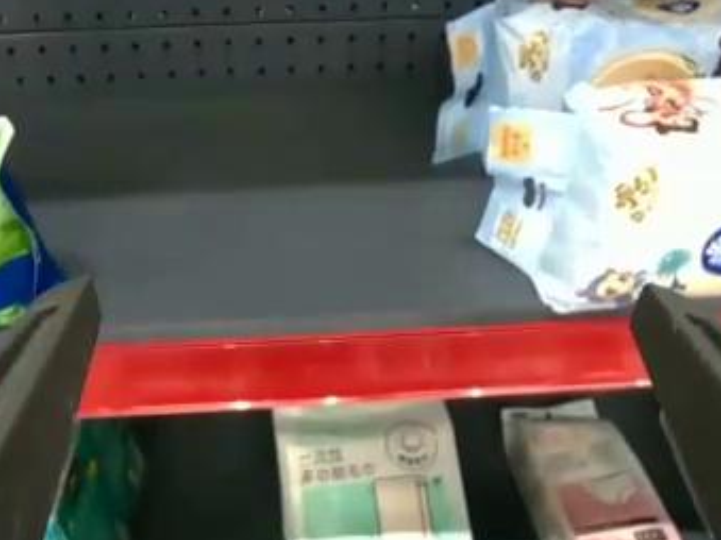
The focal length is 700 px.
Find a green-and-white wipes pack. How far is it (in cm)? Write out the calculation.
Pixel: (373, 496)
Opposite edges: (286, 529), (464, 509)
Size in the image = sqrt((464 - 286)**2 + (529 - 509)**2) = 179 px
Physical size ~ 16.4 cm
Distance from the camera = focal length * physical size / size in the image = 700 * 16.4 / 179 = 64.1 cm
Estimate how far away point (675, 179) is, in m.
0.303
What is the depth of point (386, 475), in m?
0.643
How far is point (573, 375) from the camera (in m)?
0.370
